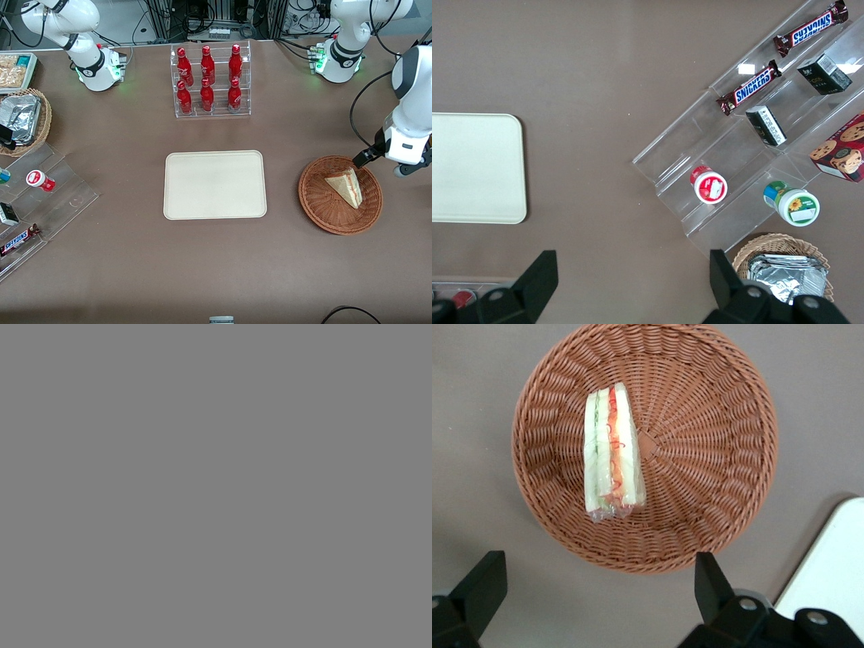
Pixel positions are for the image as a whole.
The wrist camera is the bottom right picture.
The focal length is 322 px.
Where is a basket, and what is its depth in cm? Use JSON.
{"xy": [716, 399], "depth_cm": 38.4}
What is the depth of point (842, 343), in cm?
38.4
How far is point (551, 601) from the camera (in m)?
0.444
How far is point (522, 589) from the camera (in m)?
0.442
